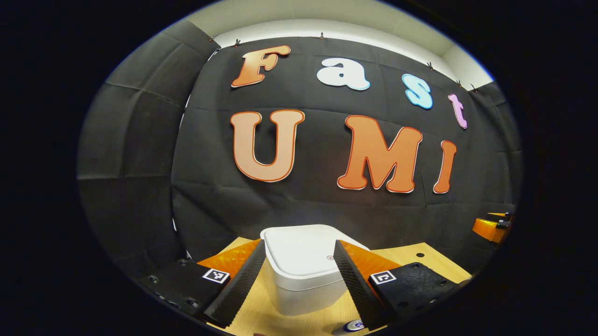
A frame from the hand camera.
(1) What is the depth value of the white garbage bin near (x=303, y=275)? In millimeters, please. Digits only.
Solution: 188
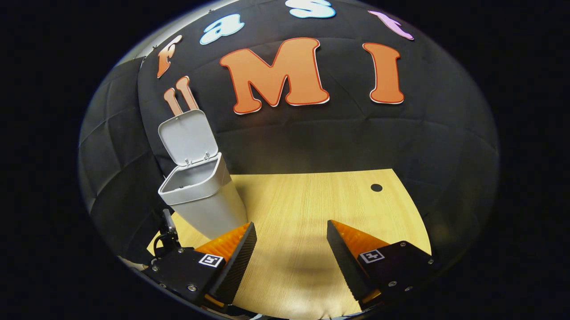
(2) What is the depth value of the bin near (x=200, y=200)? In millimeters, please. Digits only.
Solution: 328
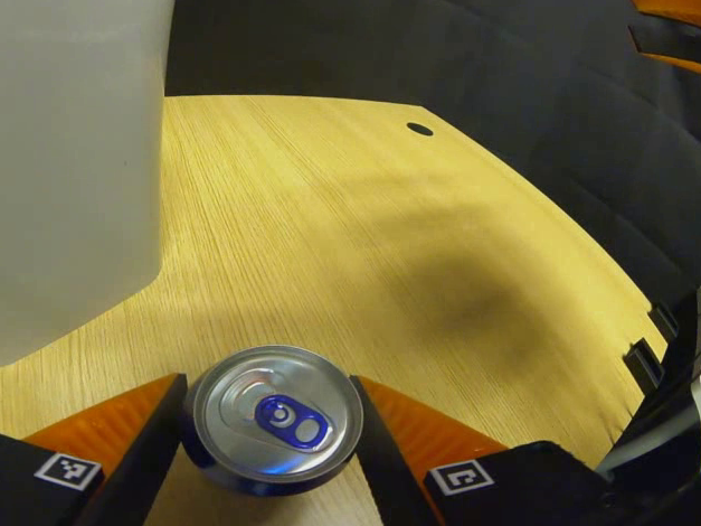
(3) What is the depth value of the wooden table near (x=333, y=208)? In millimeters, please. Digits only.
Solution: 386
